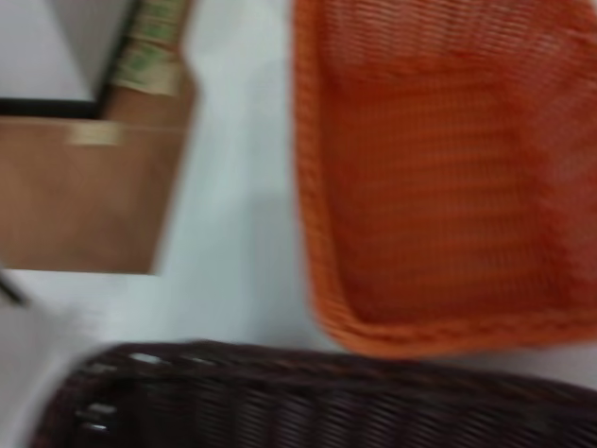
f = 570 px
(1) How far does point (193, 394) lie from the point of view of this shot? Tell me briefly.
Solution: Measured from the camera, point (193, 394) is 0.27 meters away.
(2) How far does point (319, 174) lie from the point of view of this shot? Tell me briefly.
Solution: Measured from the camera, point (319, 174) is 0.31 meters away.
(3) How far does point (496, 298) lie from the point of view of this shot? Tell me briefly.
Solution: Measured from the camera, point (496, 298) is 0.36 meters away.
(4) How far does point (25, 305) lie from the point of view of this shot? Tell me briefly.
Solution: Measured from the camera, point (25, 305) is 0.74 meters away.
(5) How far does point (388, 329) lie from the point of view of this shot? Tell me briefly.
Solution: Measured from the camera, point (388, 329) is 0.26 meters away.
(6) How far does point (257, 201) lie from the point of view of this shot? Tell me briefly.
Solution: Measured from the camera, point (257, 201) is 0.40 meters away.
